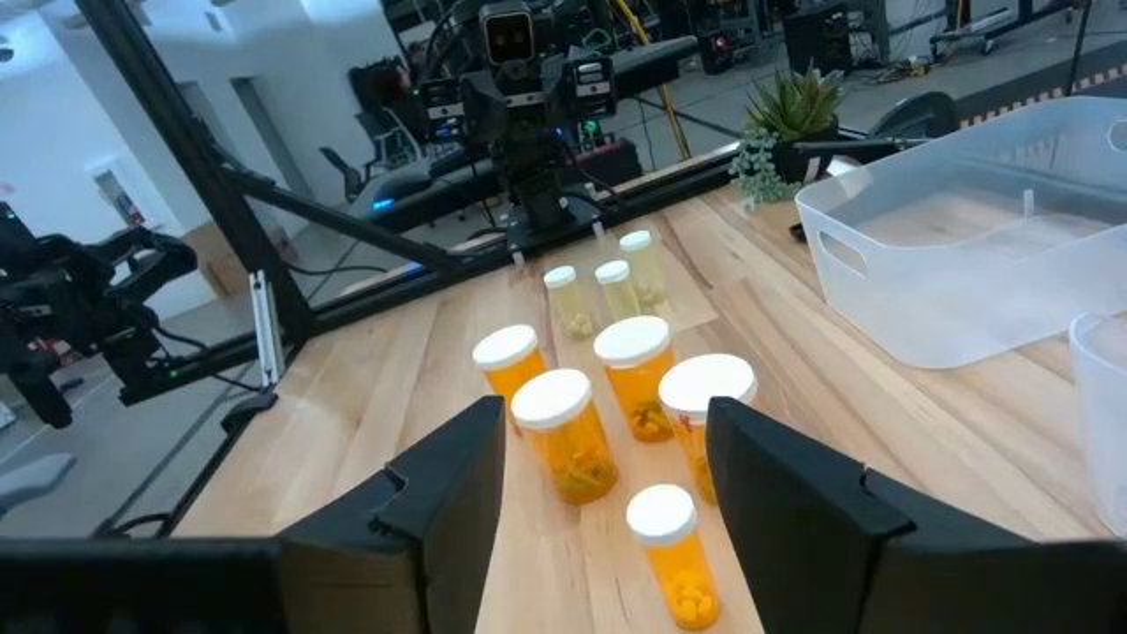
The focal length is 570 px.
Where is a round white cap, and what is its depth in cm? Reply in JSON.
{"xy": [506, 346], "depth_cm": 38.4}
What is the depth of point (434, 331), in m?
0.626
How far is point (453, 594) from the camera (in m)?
0.071
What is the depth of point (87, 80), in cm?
370.5
